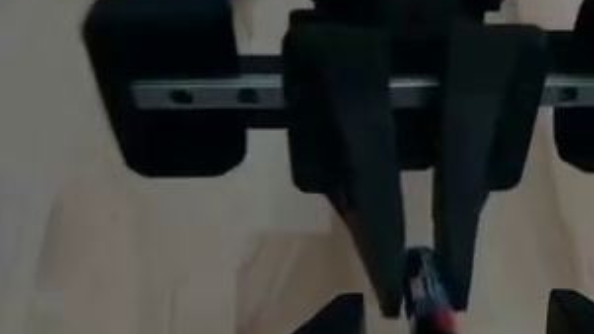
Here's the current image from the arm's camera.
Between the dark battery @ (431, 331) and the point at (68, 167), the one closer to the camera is the dark battery @ (431, 331).
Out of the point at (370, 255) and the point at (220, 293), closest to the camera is the point at (370, 255).
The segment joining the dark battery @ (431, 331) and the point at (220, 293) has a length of 20.9 centimetres.
